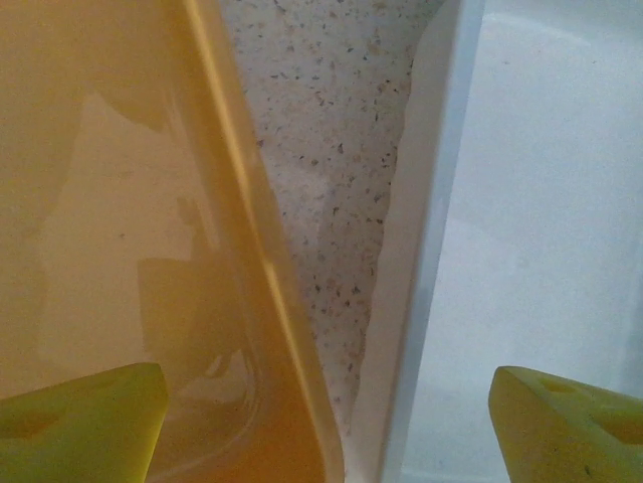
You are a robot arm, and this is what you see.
Q: Along the approach axis only, how far from the fingertips to the white tub @ 543,201? Roughly is fine. Answer in a sentence.
A: The approach depth from the fingertips to the white tub @ 543,201 is about 10 cm.
Q: What lateral correction lines the TCP up with the orange tub @ 121,201? Roughly is fine. Answer in a sentence.
A: The TCP must translate sideways to align with the orange tub @ 121,201, by 8 cm to the left.
Q: Left/right offset of the white tub @ 543,201 with respect to the end effector? Roughly is fine. Answer in a sentence.
A: Compared with the fingertips, the white tub @ 543,201 sits off to the side by 10 cm to the right.
